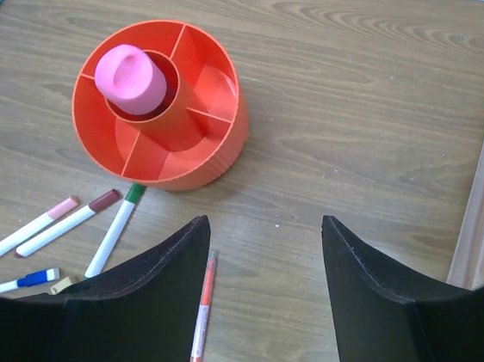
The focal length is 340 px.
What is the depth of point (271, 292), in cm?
34.3
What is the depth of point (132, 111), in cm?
25.5
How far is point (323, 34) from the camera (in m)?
0.405
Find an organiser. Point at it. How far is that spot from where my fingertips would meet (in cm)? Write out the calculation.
Where the fingertips would meet: at (264, 224), depth: about 14.9 cm
Organiser: at (207, 161), depth: about 28.1 cm
Forward = object depth - fingertip depth = 28.1 - 14.9 = 13.2 cm
Right of the fingertips: about -5.3 cm
Down from the fingertips: about -3.5 cm
Distance = sqrt(forward^2 + right^2 + down^2) = sqrt(13.2^2 + (-5.3)^2 + (-3.5)^2) = 14.6 cm
